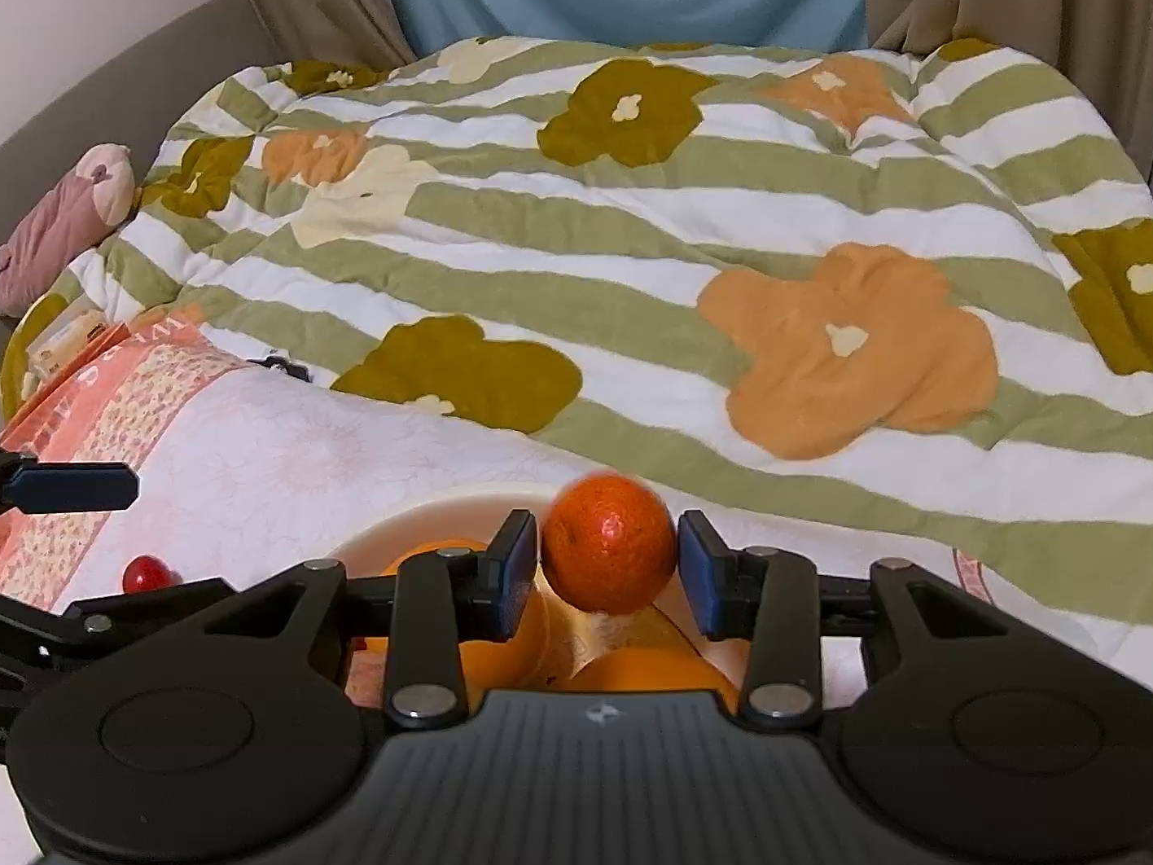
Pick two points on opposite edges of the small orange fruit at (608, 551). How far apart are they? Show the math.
Actual size ~ 3.3 cm
Opposite edges: (608, 474), (608, 613)
Size in the image = 613 - 474 = 139 px
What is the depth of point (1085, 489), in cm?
34.2
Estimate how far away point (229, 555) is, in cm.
25.5
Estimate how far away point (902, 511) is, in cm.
40.3
